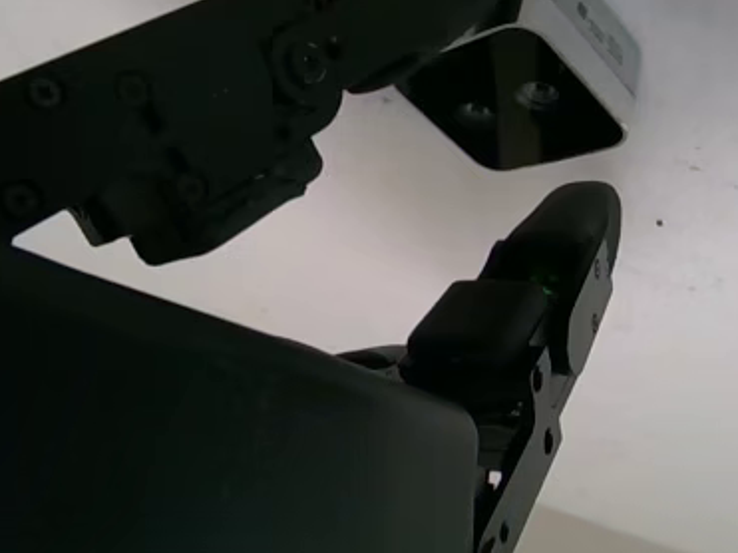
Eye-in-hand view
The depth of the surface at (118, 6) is 8.5 inches.
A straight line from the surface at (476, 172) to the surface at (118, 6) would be 4.4 inches long.
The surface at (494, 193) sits 9.4 inches from the camera.
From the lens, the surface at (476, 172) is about 9.1 inches away.
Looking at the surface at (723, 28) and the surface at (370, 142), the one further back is the surface at (370, 142).
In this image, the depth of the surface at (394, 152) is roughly 9.4 inches.
